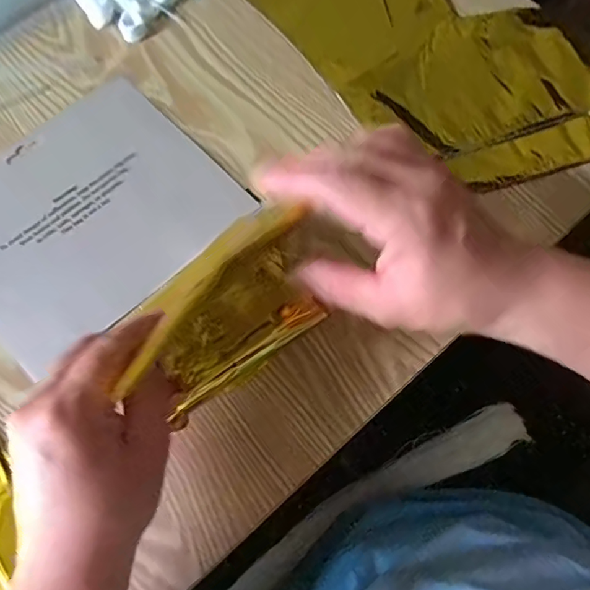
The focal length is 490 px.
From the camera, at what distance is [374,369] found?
1.045 feet

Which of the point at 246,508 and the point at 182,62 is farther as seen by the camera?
the point at 182,62

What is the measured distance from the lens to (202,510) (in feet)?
0.942

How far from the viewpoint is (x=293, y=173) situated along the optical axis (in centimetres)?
23.6

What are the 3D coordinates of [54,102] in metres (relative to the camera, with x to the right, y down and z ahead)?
(-0.185, -0.145, 0.425)

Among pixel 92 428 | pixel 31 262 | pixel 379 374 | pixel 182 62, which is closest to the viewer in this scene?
pixel 92 428

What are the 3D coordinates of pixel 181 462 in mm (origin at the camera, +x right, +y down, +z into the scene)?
(-70, 106, 301)

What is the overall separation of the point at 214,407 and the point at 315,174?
0.529 ft

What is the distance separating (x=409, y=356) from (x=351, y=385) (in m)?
0.043

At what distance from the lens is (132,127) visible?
1.346 ft

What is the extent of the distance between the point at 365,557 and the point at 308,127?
0.341m

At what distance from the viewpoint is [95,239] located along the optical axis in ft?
1.207

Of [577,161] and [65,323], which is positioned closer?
[65,323]

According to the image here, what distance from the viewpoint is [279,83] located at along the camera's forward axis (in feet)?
1.389

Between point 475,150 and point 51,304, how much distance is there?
0.334 metres

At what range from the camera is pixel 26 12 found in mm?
466

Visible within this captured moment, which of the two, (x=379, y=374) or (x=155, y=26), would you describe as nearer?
(x=379, y=374)

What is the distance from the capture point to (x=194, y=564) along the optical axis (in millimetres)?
273

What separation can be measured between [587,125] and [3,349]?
457 millimetres

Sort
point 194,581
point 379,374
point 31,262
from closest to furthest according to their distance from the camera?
point 194,581 < point 379,374 < point 31,262

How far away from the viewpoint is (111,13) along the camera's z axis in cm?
45.6

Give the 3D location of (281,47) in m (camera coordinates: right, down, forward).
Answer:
(-0.008, -0.197, 0.439)

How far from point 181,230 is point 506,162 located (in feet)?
0.837
